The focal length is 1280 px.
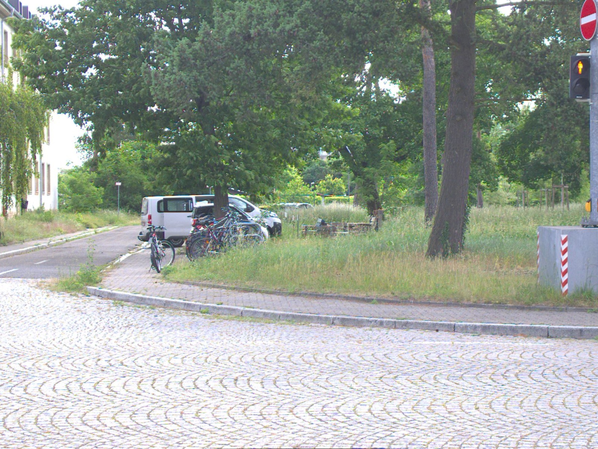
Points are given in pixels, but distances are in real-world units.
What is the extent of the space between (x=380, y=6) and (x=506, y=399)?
12.0 m

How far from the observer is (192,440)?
819 centimetres

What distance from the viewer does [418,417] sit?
29.4ft

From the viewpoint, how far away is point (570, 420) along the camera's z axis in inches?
350

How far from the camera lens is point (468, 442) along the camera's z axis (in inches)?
319

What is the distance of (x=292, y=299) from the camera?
1959 centimetres

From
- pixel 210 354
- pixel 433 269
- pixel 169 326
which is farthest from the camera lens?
pixel 433 269

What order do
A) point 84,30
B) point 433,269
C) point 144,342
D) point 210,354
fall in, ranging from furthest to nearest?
1. point 84,30
2. point 433,269
3. point 144,342
4. point 210,354

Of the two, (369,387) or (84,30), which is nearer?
(369,387)

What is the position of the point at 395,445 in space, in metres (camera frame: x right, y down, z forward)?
(0.61, 1.37, 8.05)

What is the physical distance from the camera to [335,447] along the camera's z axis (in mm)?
7979

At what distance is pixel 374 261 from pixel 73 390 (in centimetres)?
1499

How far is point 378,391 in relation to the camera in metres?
10.2

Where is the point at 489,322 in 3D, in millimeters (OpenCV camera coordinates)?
(2402, 1228, 16188)

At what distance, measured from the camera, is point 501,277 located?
2075 centimetres

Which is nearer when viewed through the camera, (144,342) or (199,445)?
(199,445)

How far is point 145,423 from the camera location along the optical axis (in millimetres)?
8845

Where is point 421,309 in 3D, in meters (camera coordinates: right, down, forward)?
(1.70, 1.17, 17.75)

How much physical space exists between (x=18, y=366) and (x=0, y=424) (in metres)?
3.21

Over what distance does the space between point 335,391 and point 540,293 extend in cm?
818

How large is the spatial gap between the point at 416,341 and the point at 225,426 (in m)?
5.80

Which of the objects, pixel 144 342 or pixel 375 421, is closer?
pixel 375 421

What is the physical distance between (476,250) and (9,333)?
1274 centimetres
